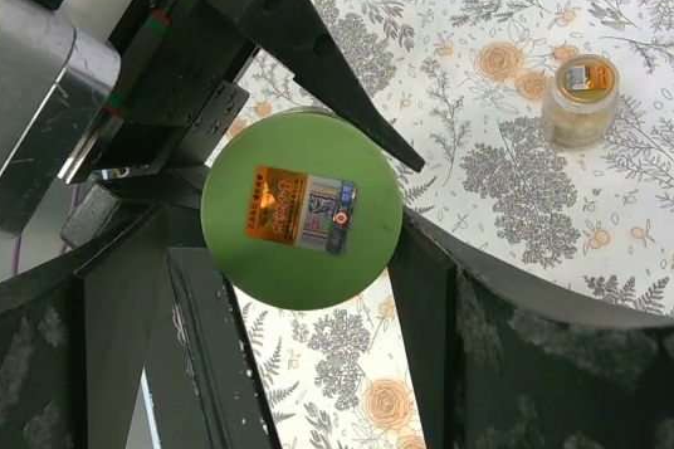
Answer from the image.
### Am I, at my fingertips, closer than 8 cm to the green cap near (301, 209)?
yes

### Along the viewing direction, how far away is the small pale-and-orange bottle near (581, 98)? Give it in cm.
33.8

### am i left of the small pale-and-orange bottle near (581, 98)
yes

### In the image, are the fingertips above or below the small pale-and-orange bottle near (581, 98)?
below

